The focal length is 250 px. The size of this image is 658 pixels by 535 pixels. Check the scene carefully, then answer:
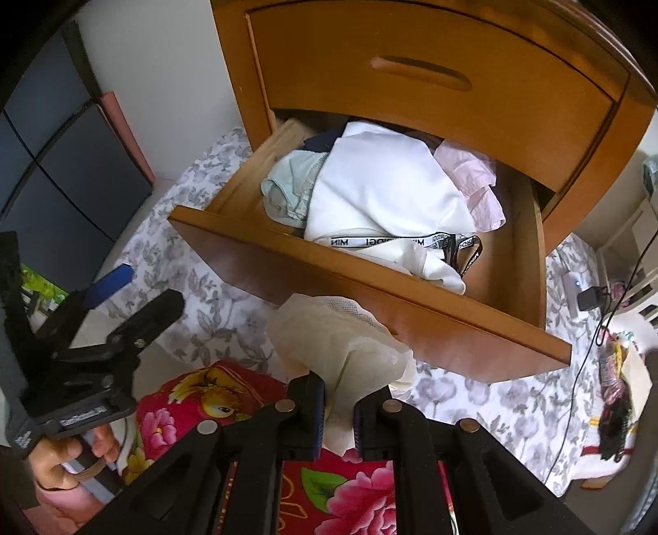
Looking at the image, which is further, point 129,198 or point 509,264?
point 129,198

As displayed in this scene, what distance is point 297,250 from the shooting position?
0.561ft

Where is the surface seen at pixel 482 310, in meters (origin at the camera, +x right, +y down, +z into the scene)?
(0.098, 0.013, 0.146)

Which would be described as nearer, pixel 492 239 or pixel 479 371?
pixel 479 371

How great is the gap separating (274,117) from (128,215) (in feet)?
4.765

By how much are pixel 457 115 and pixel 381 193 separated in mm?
121

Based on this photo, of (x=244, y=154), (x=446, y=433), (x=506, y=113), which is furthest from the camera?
(x=244, y=154)

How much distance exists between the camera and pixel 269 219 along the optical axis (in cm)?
30.3

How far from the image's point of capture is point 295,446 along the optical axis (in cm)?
6.5

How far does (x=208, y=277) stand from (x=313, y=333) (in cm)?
44.4

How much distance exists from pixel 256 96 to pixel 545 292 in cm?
39.9

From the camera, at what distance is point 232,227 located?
0.184 metres

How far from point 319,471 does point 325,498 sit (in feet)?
0.096

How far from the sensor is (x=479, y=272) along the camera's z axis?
26.4 centimetres

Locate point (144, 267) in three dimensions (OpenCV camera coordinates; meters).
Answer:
(-0.472, -0.057, 0.498)

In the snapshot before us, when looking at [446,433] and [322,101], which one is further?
[322,101]

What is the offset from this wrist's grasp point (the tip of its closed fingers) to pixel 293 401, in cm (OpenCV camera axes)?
(-1.5, 0.2, -4.8)

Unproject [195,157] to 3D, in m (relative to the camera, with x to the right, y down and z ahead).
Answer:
(-0.697, -0.670, 1.006)

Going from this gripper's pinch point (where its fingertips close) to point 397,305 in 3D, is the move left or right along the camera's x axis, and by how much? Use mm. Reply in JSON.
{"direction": "right", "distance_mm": 42}

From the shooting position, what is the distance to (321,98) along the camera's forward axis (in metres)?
0.231

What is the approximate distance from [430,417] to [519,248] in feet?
0.941

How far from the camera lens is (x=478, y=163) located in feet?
0.746

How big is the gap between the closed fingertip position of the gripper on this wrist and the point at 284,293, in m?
0.137

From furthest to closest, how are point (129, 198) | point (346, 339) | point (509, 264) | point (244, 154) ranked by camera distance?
point (129, 198) > point (244, 154) > point (509, 264) > point (346, 339)

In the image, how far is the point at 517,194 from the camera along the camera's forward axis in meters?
0.283

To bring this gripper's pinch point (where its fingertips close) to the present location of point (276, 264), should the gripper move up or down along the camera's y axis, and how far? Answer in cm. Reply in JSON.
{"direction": "up", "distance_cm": 5.7}

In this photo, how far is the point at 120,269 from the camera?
0.531 feet
